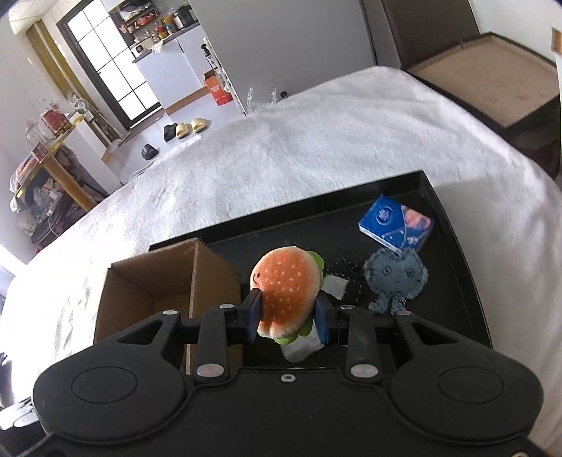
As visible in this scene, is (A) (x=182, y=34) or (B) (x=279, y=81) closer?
(B) (x=279, y=81)

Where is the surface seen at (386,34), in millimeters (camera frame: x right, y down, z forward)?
(525, -1049, 1017)

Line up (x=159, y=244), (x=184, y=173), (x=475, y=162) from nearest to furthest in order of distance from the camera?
(x=475, y=162) < (x=159, y=244) < (x=184, y=173)

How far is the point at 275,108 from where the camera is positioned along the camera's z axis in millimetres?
543

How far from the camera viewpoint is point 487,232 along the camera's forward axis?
22.1 cm

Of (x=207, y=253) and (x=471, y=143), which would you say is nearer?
(x=207, y=253)

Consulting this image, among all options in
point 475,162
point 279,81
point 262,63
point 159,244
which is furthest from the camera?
point 279,81

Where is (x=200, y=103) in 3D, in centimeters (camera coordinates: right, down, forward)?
(-76.1, -114.3, 202.0)

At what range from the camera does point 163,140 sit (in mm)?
1825

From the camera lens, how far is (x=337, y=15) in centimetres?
103.4

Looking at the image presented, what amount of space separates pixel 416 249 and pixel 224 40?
134.2 centimetres

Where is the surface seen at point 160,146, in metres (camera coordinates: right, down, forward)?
(-0.976, -0.667, 1.778)

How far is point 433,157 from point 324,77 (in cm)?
126.9

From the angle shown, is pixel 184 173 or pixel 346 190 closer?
pixel 346 190

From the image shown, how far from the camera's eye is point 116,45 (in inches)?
70.14

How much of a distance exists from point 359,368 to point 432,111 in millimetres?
451

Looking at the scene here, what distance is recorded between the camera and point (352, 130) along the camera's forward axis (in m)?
0.41

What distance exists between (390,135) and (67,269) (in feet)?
2.61

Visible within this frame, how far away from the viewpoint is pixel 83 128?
189.5 centimetres

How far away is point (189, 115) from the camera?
6.378 ft

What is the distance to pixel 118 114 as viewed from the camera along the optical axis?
2.35 meters

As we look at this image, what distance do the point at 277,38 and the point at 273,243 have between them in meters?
1.28

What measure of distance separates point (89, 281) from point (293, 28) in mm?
1403
